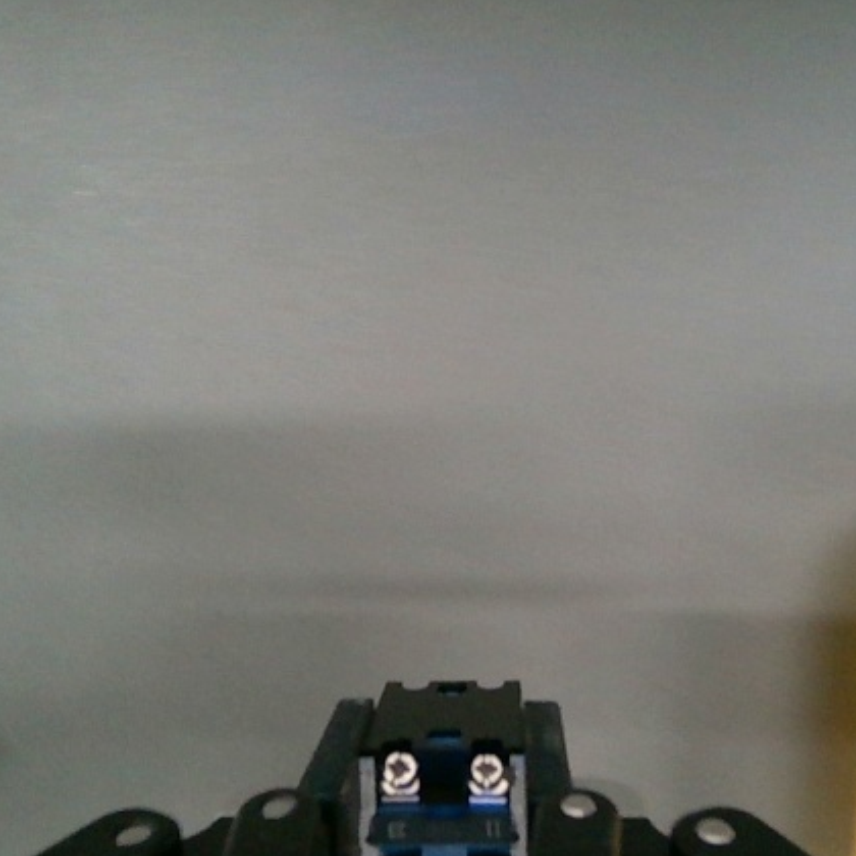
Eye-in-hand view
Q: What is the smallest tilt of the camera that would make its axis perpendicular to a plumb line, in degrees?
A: 77
